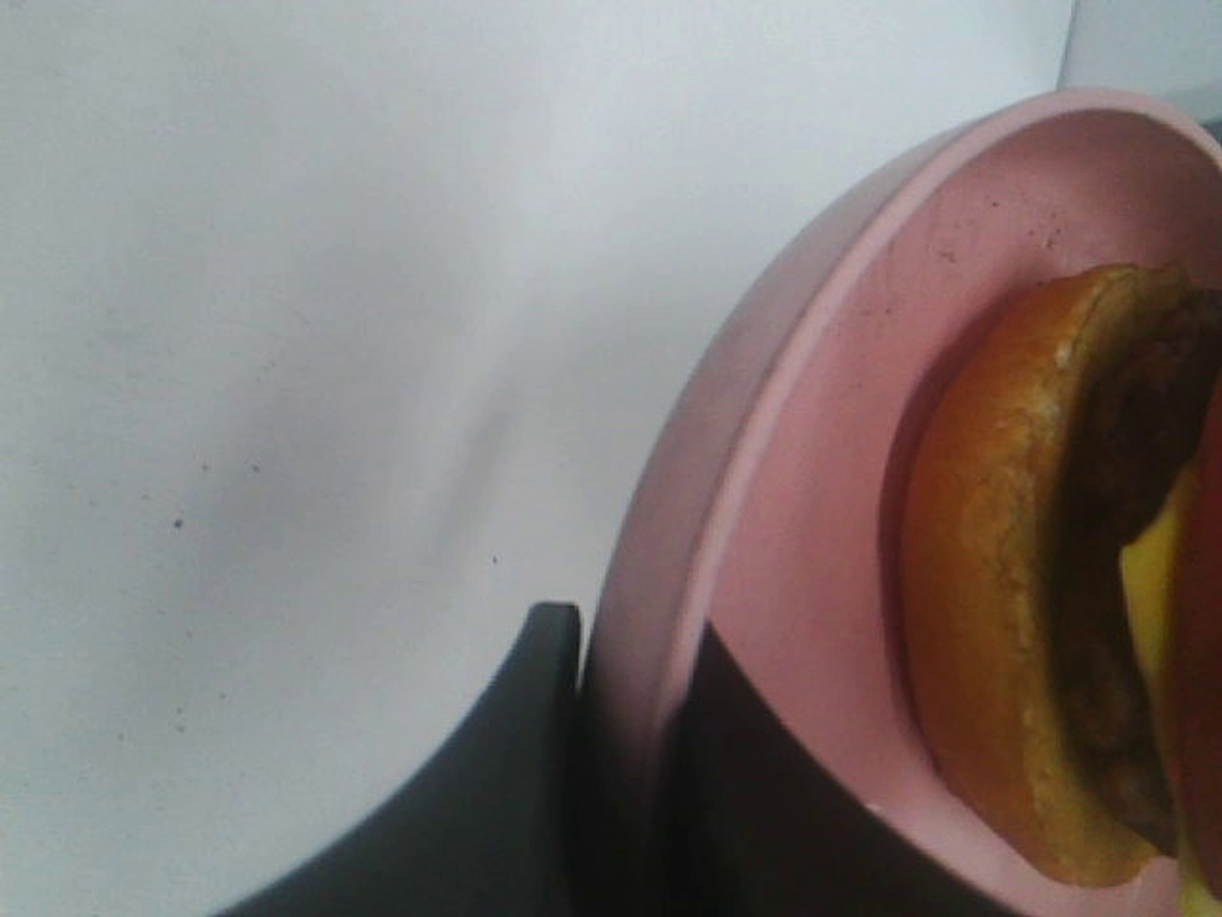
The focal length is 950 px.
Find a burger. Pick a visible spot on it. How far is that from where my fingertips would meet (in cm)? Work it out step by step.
Where the fingertips would meet: pixel (613, 672), depth ≈ 12.0 cm
Burger: pixel (1011, 574), depth ≈ 13.5 cm
Forward = object depth - fingertip depth = 13.5 - 12.0 = 1.5 cm
Right of the fingertips ≈ 5.6 cm
Down from the fingertips ≈ -1.0 cm
Distance = √(forward² + right² + down²) = √(1.5² + 5.6² + (-1.0)²) = 5.9 cm
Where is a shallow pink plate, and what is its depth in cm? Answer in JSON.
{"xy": [802, 440], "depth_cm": 13.6}
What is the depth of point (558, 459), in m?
0.26
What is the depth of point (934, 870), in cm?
6.7
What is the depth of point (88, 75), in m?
0.20
